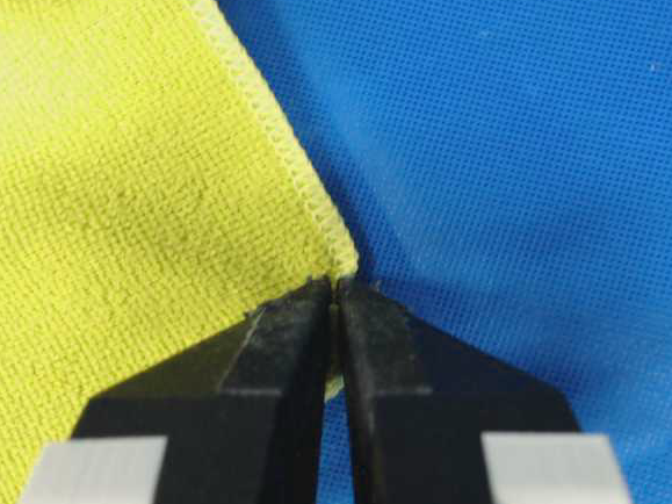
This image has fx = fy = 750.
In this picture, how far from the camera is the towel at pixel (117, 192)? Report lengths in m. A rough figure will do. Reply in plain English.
In this image, the depth of the towel at pixel (117, 192) is roughly 0.15 meters.
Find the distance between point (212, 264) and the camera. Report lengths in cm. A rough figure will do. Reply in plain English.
In camera coordinates, point (212, 264) has a depth of 15 centimeters.
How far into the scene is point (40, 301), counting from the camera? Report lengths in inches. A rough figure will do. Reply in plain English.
Relative to the camera, point (40, 301) sits at a depth of 6 inches.
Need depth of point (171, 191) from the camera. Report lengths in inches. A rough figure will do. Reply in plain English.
The estimated depth of point (171, 191) from the camera is 6 inches.
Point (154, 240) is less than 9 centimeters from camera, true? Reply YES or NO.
NO
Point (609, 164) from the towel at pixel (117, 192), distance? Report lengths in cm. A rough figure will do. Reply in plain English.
From point (609, 164) to the towel at pixel (117, 192) it is 11 centimeters.
